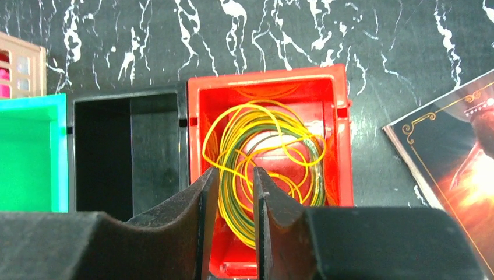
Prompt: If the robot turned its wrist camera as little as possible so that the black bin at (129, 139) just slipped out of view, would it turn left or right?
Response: Right

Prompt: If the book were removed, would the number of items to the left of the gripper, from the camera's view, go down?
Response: No

